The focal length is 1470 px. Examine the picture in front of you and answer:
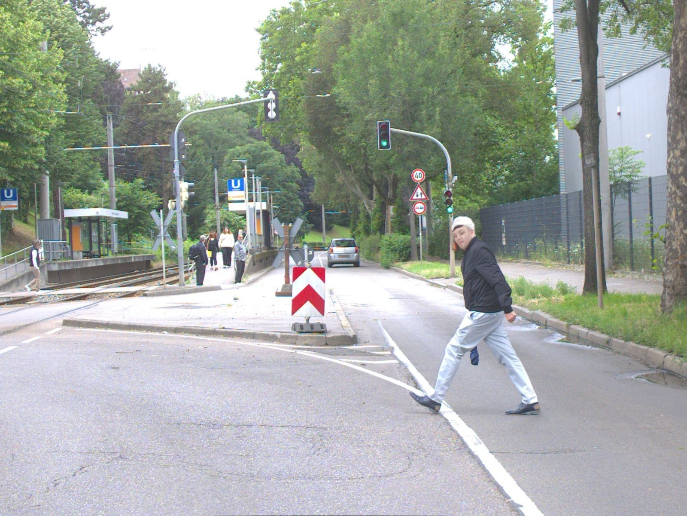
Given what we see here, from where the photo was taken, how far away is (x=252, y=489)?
8.98 metres

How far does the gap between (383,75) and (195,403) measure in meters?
54.7

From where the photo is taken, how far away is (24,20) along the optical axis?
61.1m

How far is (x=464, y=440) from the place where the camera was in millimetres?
11216

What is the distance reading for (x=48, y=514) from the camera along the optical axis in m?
8.03

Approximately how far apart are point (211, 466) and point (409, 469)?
52.5 inches

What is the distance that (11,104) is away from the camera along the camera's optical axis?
57.4m

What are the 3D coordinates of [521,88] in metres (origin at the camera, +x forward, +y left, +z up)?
(74.18, -8.94, 8.46)

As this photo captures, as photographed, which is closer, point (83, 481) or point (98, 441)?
point (83, 481)

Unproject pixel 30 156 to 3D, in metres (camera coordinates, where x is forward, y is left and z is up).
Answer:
(61.48, 13.14, 4.22)

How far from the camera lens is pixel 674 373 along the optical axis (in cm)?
1756

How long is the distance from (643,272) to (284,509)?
108 ft

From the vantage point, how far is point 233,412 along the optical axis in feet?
42.5

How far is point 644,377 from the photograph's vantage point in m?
17.1

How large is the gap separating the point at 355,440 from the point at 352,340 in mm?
10020

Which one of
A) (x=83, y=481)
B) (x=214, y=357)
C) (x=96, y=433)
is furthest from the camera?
(x=214, y=357)

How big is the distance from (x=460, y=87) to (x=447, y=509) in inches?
2346

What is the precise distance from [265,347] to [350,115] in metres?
55.8

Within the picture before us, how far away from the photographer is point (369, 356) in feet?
64.0

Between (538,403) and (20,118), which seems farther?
(20,118)

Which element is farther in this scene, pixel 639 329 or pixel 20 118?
pixel 20 118

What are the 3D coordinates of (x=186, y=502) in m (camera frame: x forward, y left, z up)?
(8.51, 0.91, -1.40)

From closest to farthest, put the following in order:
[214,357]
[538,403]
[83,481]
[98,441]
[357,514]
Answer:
[357,514]
[83,481]
[98,441]
[538,403]
[214,357]
